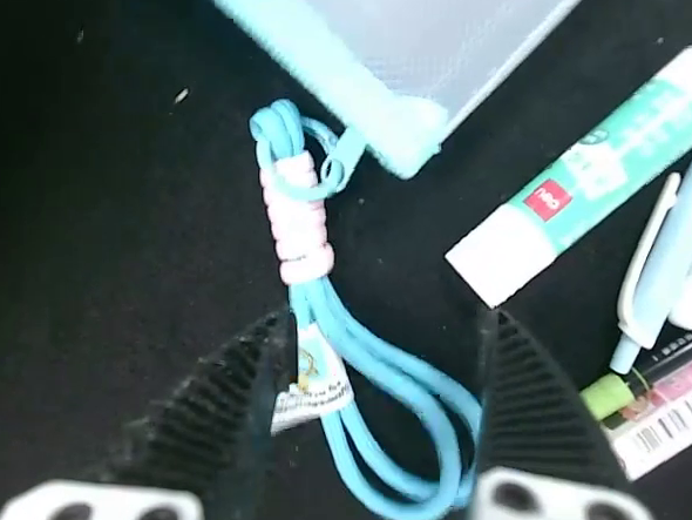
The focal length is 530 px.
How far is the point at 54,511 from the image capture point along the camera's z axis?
71 mm

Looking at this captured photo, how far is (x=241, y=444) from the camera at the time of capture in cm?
9.0

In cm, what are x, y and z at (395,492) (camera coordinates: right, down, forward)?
(1.6, 7.4, 17.1)

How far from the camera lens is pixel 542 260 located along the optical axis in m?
0.14

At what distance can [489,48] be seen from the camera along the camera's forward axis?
5.60 inches

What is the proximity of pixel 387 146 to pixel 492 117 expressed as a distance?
0.128ft

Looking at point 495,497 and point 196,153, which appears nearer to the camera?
point 495,497

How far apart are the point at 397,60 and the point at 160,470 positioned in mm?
113

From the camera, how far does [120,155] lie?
0.472ft

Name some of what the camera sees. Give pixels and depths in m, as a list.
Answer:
- glue stick (581,175): 0.141 m
- pink wrap (293,222): 0.144 m

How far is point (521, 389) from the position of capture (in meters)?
0.10

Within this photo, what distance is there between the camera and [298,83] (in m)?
0.14

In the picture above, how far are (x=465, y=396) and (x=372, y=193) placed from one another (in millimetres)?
65

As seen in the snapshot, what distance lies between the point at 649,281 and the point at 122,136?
154 mm

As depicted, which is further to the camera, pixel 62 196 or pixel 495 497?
pixel 62 196

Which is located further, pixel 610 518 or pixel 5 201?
pixel 5 201

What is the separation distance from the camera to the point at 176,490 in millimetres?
78

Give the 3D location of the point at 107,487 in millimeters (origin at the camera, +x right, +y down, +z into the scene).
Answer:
(-34, 32, 75)
